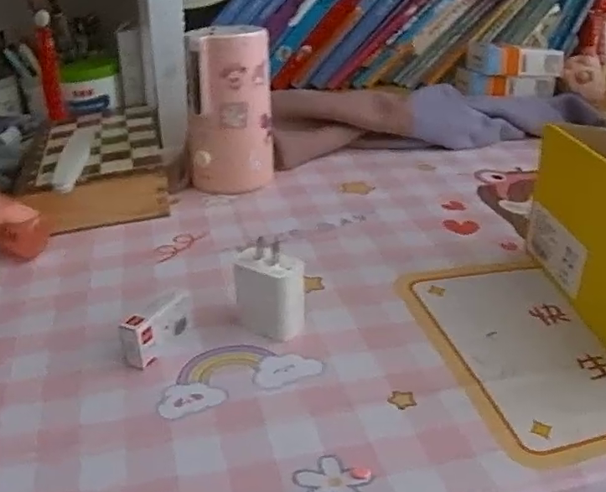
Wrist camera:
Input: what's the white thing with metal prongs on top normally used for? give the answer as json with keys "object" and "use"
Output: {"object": "charger plug", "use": "plugging into a wall outlet to power or charge devices"}
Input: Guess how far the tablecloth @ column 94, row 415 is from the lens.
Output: 342 millimetres
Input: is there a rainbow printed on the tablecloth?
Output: yes, there's a rainbow with clouds
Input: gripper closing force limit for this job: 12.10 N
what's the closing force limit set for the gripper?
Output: the gripper's closing force limit is 12.10 N.
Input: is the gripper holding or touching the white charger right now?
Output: no, nothing is gripping or touching the charger.
